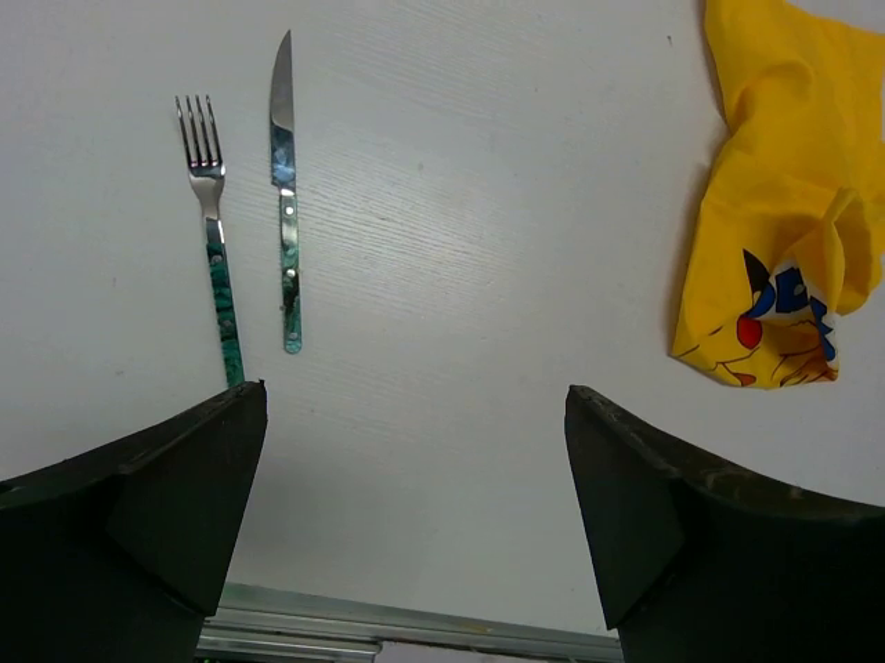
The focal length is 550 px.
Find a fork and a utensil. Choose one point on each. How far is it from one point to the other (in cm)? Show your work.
Fork: pixel (201, 145), depth ≈ 38.1 cm
Utensil: pixel (281, 83), depth ≈ 39.4 cm
Gap across the image ≈ 7.3 cm
Depth gap = 39.4 - 38.1 = 1.3 cm
Total distance = √(gap across the image² + depth gap²) = √(7.3² + 1.3²) = 7.4 cm
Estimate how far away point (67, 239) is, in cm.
36.5
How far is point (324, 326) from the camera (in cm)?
40.9
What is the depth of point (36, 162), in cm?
35.9
